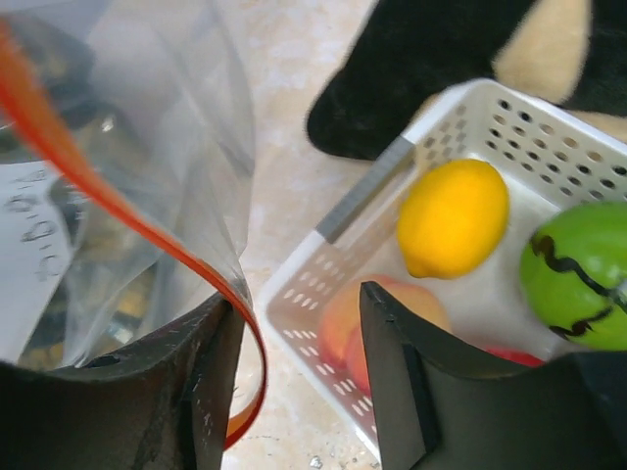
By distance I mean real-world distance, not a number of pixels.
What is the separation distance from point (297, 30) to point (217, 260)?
255mm

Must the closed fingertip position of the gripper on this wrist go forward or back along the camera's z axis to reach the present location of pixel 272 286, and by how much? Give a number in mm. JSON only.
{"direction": "forward", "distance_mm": 84}

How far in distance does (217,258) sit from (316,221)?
95mm

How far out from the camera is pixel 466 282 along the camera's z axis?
28.0 cm

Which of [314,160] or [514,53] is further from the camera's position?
[314,160]

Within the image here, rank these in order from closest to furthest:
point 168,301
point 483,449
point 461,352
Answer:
point 483,449 → point 461,352 → point 168,301

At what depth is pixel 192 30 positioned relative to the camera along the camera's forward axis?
1.411 feet

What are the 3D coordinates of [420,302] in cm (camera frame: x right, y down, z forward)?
(6.2, 3.7, 22.1)

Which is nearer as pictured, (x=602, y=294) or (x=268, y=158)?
(x=602, y=294)

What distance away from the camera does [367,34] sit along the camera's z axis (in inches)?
9.10

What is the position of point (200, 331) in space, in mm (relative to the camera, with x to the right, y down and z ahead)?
(-28, 23, 95)

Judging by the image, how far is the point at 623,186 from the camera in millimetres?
216

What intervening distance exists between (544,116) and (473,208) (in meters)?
0.065

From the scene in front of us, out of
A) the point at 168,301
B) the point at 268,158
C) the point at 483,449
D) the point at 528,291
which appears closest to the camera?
the point at 483,449

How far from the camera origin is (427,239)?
23.9 centimetres

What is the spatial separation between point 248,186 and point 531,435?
1.096 feet

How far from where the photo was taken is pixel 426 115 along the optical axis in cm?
23.7

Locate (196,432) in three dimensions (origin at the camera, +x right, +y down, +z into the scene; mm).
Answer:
(-27, 45, 89)

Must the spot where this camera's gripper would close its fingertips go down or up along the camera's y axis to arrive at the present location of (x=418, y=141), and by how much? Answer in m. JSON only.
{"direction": "up", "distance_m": 0.079}

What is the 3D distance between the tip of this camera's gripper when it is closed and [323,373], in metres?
0.091

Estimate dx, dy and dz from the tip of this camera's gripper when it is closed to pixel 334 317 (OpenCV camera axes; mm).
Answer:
(16, 27, 79)

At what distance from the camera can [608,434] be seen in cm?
3.6

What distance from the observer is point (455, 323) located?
0.893 ft

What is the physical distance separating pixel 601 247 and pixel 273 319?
179mm

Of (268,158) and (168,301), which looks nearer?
(168,301)

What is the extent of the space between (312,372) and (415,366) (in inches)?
5.42

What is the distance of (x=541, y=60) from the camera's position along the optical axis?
0.642 ft
